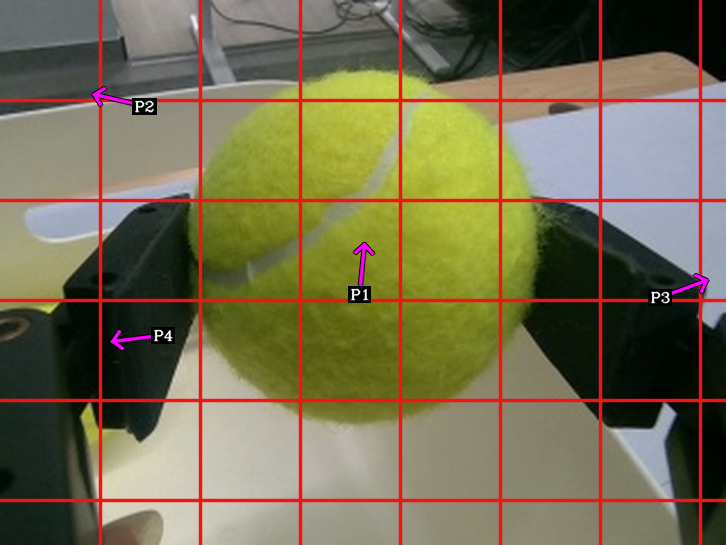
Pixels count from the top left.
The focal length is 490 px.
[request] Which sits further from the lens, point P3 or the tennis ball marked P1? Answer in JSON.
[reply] {"value": "point P3"}
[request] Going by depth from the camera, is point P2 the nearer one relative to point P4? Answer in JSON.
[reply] {"value": false}
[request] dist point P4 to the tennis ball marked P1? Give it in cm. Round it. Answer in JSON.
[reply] {"value_cm": 4}
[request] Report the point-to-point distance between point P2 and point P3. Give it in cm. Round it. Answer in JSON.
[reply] {"value_cm": 164}
